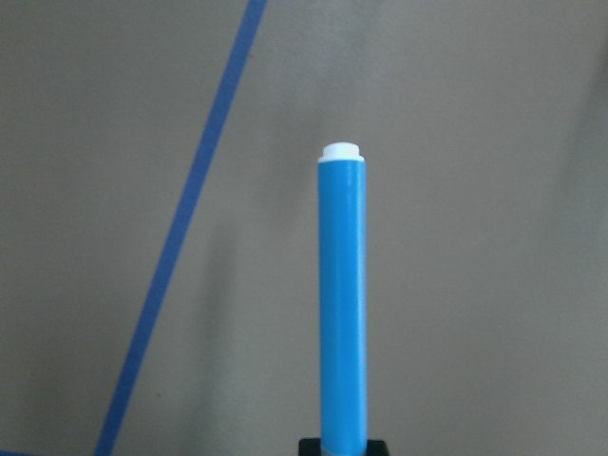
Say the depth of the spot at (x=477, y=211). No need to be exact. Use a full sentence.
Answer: The spot at (x=477, y=211) appears at a camera distance of 0.30 metres.
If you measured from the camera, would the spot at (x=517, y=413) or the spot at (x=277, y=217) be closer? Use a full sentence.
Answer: The spot at (x=517, y=413) and the spot at (x=277, y=217) differ in depth, and the closer of them is the spot at (x=277, y=217).
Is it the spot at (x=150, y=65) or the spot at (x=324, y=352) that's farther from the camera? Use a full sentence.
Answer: As for the spot at (x=150, y=65) and the spot at (x=324, y=352), the farther away is the spot at (x=150, y=65).
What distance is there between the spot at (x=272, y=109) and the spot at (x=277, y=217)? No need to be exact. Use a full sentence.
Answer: A straight line from the spot at (x=272, y=109) to the spot at (x=277, y=217) would be 0.06 metres long.
